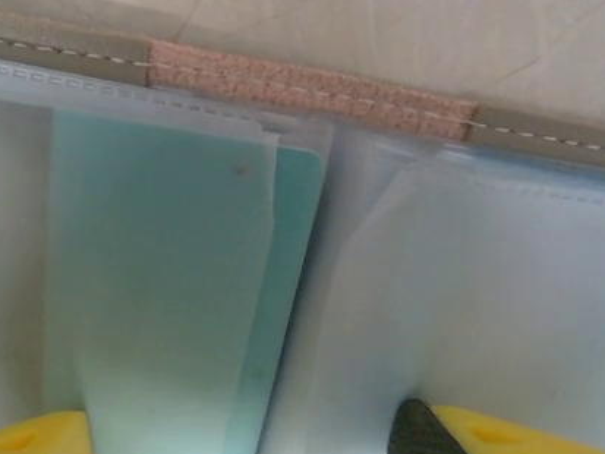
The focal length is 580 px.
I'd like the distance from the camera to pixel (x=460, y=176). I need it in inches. 2.9 in
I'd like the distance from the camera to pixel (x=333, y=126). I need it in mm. 74 mm
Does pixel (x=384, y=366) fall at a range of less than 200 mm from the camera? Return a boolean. True
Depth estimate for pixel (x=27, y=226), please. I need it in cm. 7.5 cm
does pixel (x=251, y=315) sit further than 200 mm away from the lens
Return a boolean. False
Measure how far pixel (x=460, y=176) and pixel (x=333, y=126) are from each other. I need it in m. 0.017 m
